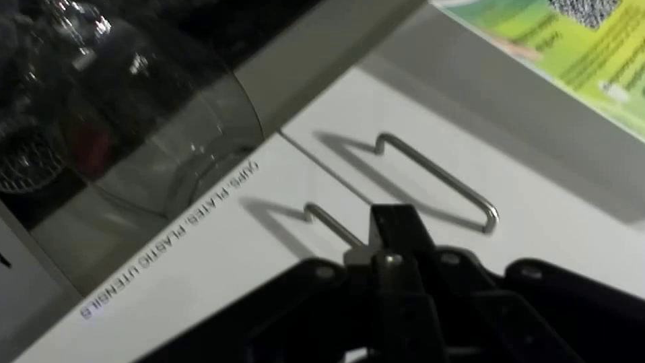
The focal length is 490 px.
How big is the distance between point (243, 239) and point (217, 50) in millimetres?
634

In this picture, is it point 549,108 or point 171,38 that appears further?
point 171,38

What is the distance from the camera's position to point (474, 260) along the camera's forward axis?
0.425 ft

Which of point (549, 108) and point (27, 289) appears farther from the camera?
point (27, 289)

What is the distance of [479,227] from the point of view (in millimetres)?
368

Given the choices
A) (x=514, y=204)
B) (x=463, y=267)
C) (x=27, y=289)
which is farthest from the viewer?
(x=27, y=289)

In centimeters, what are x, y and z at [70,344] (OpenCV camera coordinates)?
(-17.2, 11.2, 33.1)

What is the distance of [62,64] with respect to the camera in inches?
29.01

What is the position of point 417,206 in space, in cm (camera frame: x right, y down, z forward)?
(7.2, 1.9, 38.0)

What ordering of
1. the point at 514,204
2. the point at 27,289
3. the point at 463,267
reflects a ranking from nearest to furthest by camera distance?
the point at 463,267, the point at 514,204, the point at 27,289

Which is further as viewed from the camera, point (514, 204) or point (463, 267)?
point (514, 204)

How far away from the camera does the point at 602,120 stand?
40.6 cm

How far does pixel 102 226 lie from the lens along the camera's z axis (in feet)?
2.383

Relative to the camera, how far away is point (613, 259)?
0.353m

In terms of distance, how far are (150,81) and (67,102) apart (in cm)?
13.2

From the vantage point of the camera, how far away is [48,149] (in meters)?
0.773

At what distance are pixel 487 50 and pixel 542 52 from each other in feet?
0.147

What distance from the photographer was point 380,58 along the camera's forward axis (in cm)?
45.0

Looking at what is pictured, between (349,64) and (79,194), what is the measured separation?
50.0cm

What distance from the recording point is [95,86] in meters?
0.757

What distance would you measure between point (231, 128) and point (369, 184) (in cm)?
36.4

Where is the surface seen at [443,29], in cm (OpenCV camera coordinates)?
(11.1, -14.0, 46.1)
